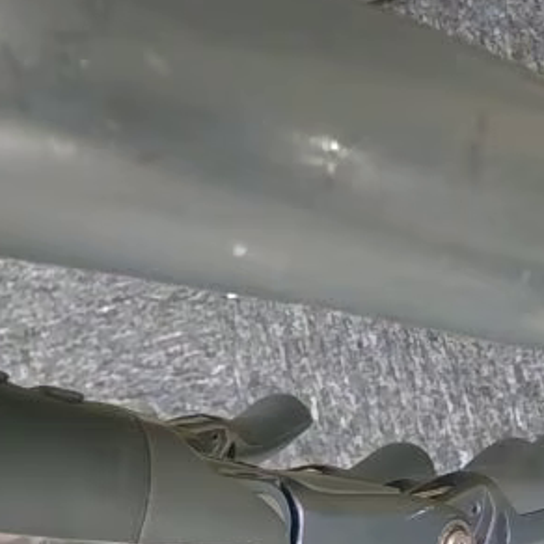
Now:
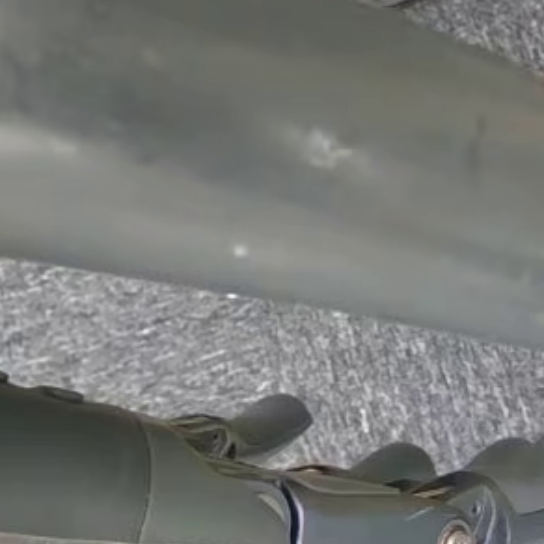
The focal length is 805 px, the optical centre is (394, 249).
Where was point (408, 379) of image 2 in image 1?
[359, 370]
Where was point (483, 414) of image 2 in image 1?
[429, 408]
